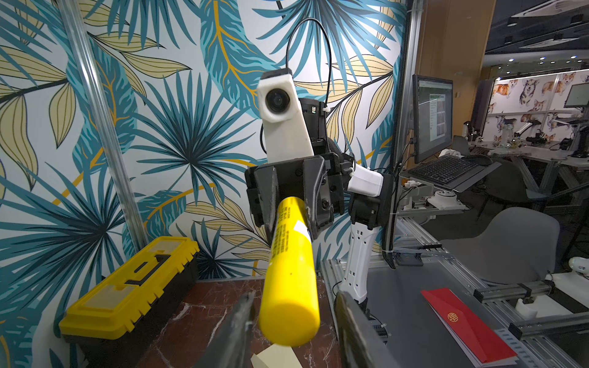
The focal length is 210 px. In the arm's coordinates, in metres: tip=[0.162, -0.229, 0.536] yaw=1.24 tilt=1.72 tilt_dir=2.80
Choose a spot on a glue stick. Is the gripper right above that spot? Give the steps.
Glue stick: pixel (288, 306)
Where the gripper would land: (293, 300)
Gap right in the picture: about -0.001 m
Gap up in the picture: about -0.013 m
Picture right, in the arm's axes = (cos(yaw), sin(yaw)) = (cos(1.24), sin(1.24)) = (0.325, 0.946)
Picture up, in the arm's axes = (-sin(yaw), cos(yaw)) = (-0.946, 0.325)
Move = gap right * picture right + gap up * picture up = -0.001 * (0.325, 0.946) + (-0.013) * (-0.946, 0.325) = (0.012, -0.005) m
New position = tip + move = (0.162, -0.229) + (0.012, -0.005) = (0.174, -0.234) m
Length of the move = sqrt(0.012^2 + (-0.005)^2) = 0.013 m
Lined up (within 0.02 m)? 0.013 < 0.02, so yes
